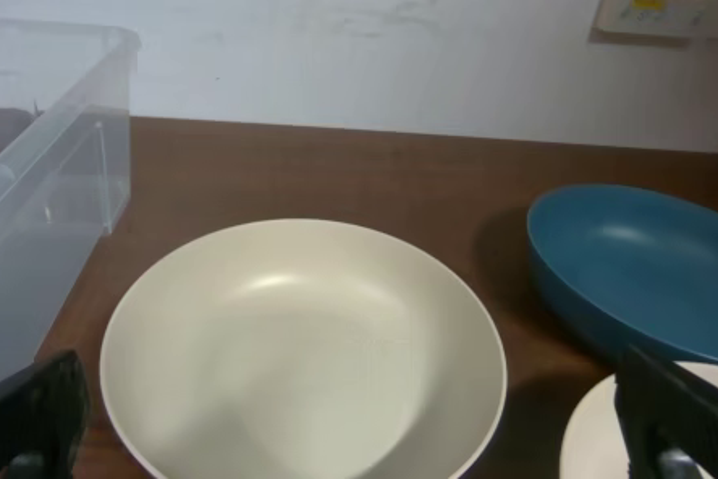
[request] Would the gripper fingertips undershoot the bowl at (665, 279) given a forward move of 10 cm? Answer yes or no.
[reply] Yes
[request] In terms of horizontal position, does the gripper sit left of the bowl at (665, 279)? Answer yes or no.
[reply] Yes
